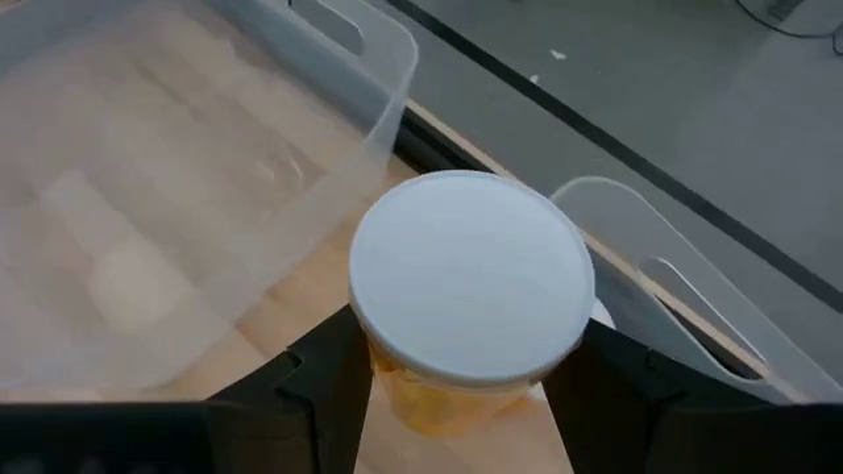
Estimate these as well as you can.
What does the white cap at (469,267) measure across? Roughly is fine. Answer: About 45mm.
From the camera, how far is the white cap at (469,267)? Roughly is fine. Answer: About 79mm.
